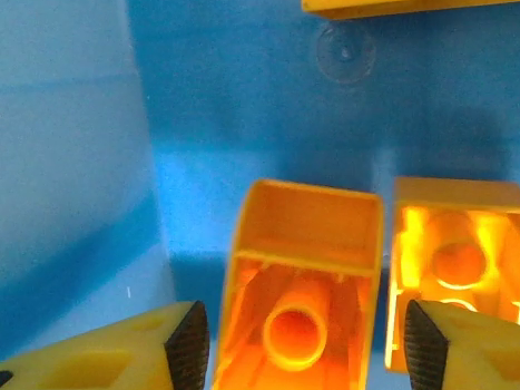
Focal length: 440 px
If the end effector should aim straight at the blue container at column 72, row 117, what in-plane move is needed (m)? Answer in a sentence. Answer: For the TCP to aim directly at the blue container at column 72, row 117, the required in-plane correction is 0.057m to the left and 0.036m up.
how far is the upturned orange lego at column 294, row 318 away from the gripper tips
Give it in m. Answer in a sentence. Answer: The gap between the jaw tips and the upturned orange lego at column 294, row 318 is about 0.009m.
